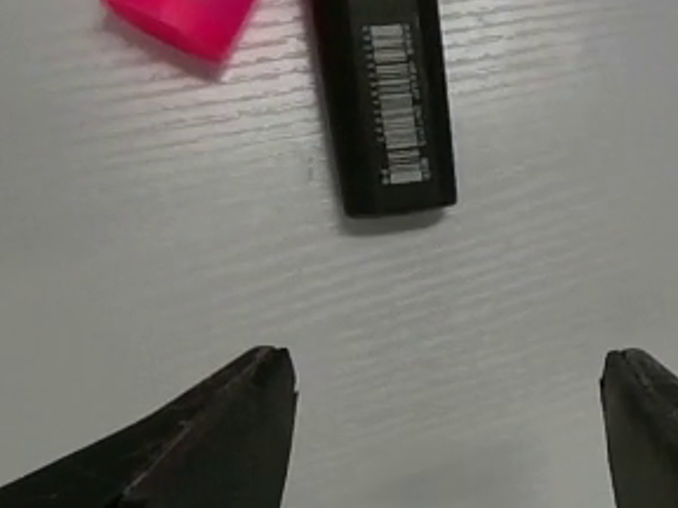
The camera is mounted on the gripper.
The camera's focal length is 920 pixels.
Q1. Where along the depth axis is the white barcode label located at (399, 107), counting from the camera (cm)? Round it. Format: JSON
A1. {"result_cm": 19}

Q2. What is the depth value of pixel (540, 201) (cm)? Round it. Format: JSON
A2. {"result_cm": 20}

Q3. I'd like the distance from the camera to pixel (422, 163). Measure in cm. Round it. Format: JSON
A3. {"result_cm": 19}

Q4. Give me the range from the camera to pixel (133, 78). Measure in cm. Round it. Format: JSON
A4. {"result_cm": 19}

